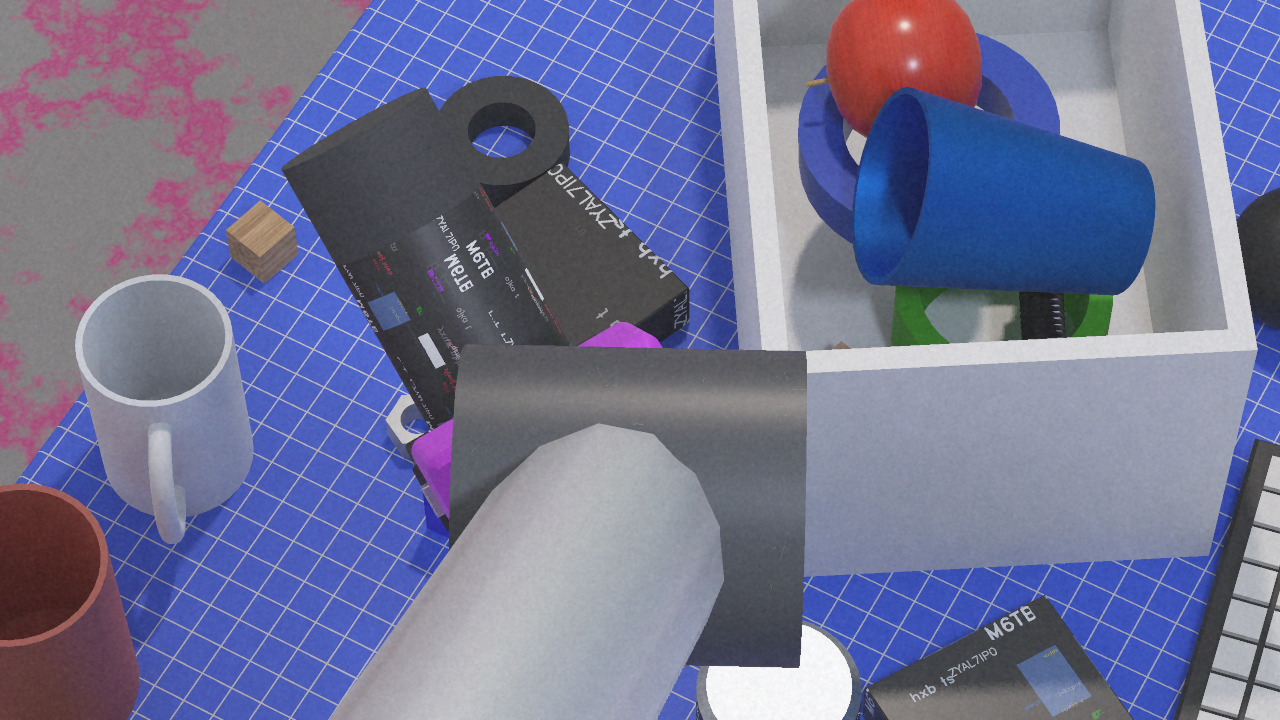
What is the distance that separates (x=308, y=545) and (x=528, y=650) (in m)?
0.760

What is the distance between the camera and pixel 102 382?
1686 mm

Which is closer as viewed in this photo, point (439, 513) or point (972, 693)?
point (439, 513)

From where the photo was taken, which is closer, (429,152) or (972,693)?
(429,152)

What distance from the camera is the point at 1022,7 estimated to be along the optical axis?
181.9cm

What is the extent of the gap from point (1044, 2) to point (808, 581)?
323 millimetres

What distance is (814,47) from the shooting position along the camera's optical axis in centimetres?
183.3

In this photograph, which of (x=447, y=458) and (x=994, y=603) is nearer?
(x=447, y=458)

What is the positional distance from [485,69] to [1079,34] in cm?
28.6

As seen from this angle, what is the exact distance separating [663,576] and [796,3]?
2.676 ft

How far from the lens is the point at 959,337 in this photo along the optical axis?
1.745 m

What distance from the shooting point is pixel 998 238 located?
5.194ft

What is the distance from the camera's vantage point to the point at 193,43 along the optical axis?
8.683ft

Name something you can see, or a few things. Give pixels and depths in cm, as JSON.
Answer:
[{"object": "cup", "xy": [994, 204], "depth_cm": 157.7}]

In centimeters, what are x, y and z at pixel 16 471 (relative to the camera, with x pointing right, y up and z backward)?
(-40.3, -7.2, -246.4)

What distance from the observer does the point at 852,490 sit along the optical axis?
5.316ft

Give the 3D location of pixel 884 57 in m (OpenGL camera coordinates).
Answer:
(0.105, 0.130, -1.636)

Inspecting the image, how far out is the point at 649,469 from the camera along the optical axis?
1066 millimetres
